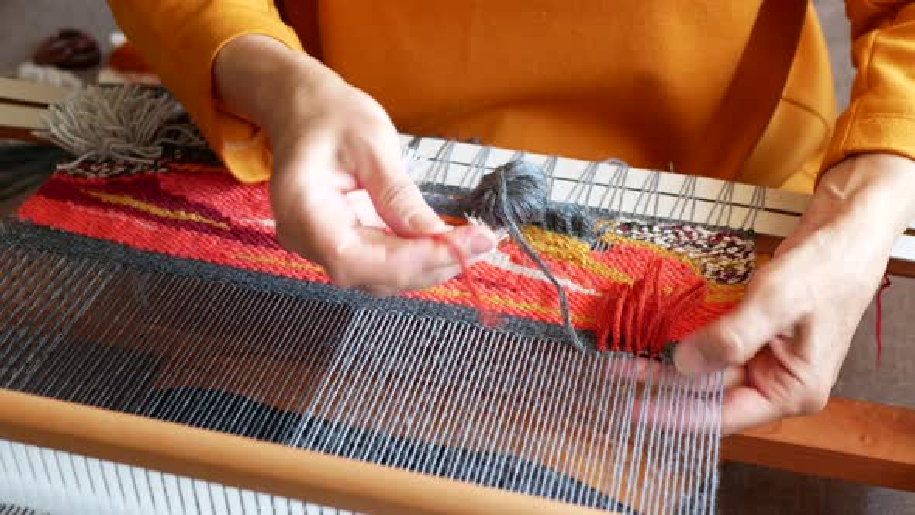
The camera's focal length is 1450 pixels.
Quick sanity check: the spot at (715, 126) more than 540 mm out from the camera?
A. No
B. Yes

B

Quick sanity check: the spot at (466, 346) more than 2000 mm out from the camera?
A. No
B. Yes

A

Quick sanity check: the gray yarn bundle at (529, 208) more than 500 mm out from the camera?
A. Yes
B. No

A

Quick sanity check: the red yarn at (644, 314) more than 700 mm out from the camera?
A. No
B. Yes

B

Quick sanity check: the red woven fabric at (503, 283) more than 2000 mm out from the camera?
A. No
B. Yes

A

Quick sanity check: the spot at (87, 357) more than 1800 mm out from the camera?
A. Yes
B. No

B

